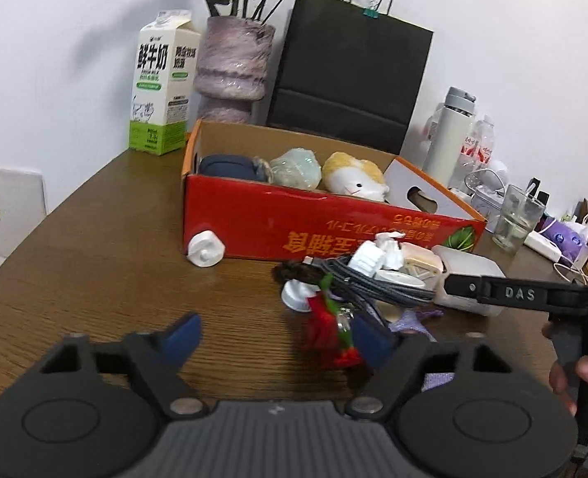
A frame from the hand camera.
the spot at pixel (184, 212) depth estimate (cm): 22.0
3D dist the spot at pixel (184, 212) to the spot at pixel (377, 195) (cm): 24.1
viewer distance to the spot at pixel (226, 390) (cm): 15.3
